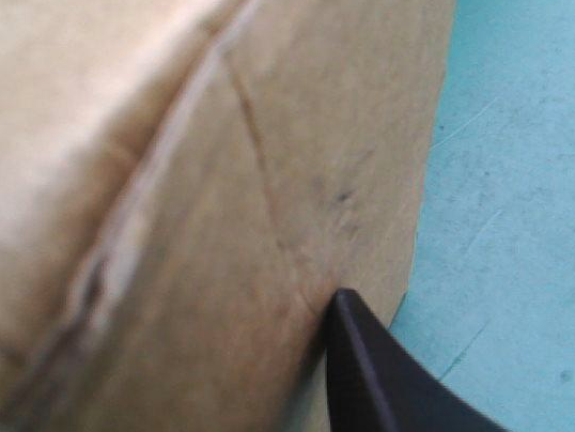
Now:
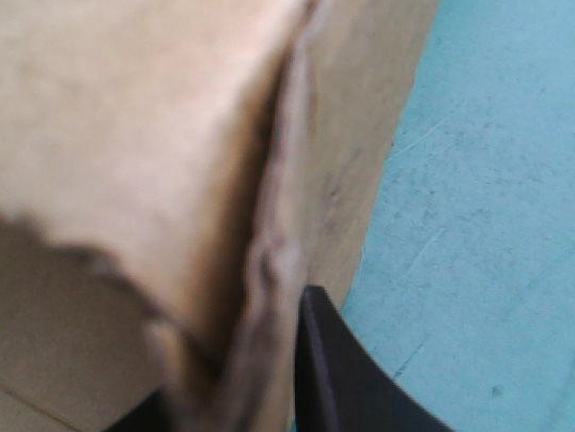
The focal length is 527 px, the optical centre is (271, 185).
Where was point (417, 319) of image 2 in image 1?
[476, 304]
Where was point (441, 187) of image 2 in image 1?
[497, 168]
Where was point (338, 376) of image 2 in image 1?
on the gripper
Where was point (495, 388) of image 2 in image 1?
[564, 373]
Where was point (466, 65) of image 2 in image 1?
[518, 40]
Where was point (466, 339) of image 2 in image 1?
[530, 323]
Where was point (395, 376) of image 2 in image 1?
[454, 364]
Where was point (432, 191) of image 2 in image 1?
[486, 173]
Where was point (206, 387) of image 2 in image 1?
on the gripper
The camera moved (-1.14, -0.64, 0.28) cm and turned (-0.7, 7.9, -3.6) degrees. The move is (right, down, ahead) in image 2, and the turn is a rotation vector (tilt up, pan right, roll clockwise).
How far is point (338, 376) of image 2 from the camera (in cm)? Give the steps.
In image 1: it moves with the camera, so can't triangulate
Depth by eye ≈ 8.2 cm
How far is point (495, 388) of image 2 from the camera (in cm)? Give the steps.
In image 1: (564, 373)
Lens distortion: small
Corrected for the turn = (564, 373) rotated by (0.7, -7.9, 3.6) degrees = (463, 369)
Parallax in x = 463 − 495 = -32 px
Pixels from centre = 463 − 271 = 192 px
Depth = (focal length × move right − pixels from centre × move ahead) ÷ parallax = (527 × (-1.14) − 192 × 0.28) ÷ (-32) = (-600.78 − 53.76) ÷ (-32) = -654.54 ÷ (-32) = 20.5 cm
